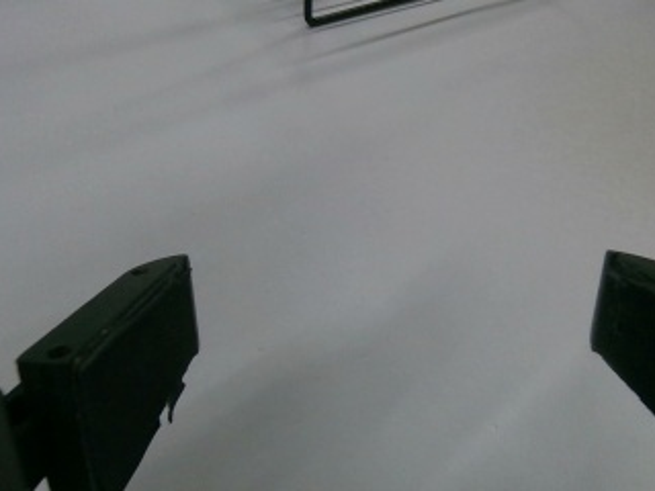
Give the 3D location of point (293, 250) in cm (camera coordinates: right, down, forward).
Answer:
(-1.2, 0.2, 15.7)

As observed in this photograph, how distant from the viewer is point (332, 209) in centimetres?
17.0

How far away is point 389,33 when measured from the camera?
24.7 cm

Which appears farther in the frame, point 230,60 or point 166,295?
point 230,60

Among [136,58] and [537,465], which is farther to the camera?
[136,58]

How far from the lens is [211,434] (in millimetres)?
121

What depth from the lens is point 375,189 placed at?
177 millimetres

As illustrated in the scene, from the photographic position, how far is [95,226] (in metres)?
0.157

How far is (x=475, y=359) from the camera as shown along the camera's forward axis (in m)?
0.138

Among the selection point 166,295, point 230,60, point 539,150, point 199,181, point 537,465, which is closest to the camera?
point 166,295

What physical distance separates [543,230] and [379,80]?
10.8 centimetres

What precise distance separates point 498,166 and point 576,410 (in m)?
0.103

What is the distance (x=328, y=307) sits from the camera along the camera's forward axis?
145mm

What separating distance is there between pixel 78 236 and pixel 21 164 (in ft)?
0.144

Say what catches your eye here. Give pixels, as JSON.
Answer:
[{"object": "rack", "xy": [365, 9]}]

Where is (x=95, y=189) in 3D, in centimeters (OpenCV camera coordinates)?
(-8.5, -2.1, 16.7)

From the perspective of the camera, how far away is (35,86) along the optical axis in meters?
0.198

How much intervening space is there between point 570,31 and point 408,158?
16.8cm
